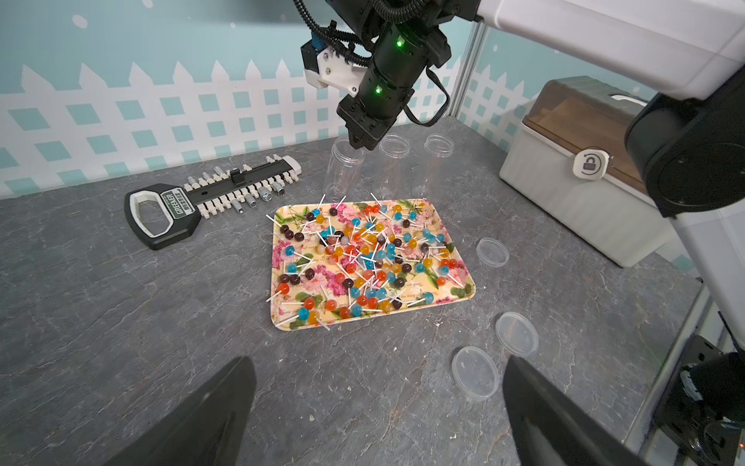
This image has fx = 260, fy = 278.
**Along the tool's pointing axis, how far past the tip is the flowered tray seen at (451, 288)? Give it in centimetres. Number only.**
26.0

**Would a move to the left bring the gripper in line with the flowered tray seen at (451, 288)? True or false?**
False

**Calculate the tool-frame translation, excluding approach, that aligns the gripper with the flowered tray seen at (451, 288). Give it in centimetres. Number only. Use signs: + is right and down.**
[11.8, 17.8]

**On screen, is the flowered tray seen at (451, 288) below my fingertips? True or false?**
False

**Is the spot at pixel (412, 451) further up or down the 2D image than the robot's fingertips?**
Down

